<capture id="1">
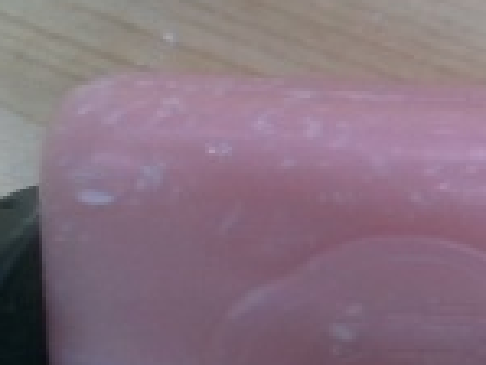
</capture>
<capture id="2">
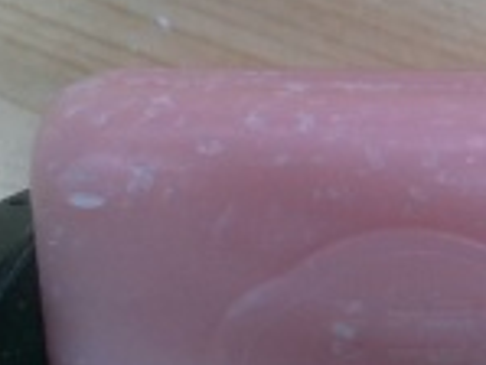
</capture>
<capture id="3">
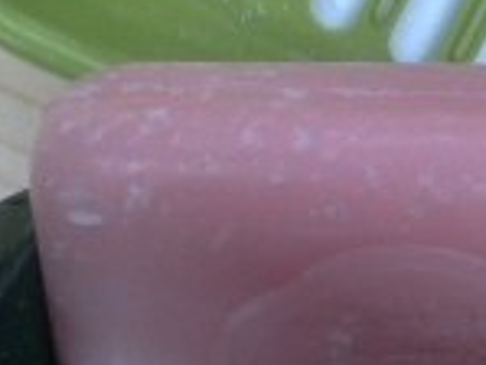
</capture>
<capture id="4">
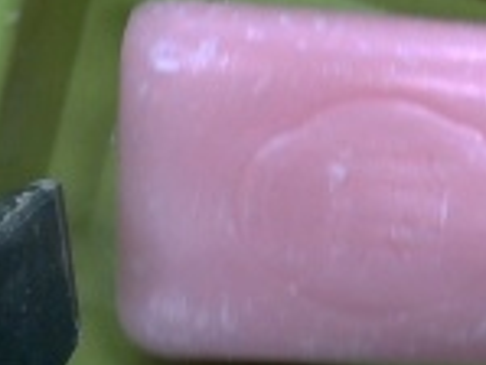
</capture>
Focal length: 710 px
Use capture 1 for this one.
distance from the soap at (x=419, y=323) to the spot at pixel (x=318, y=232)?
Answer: 1.3 centimeters
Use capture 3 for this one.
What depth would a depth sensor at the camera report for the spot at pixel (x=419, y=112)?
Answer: 6.4 centimeters
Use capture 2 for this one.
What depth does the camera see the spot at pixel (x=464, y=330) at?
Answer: 6.5 centimeters
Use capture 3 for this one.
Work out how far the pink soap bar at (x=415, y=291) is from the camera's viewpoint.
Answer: 6.6 centimeters
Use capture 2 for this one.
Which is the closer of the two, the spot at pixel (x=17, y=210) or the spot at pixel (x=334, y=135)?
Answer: The spot at pixel (x=334, y=135)
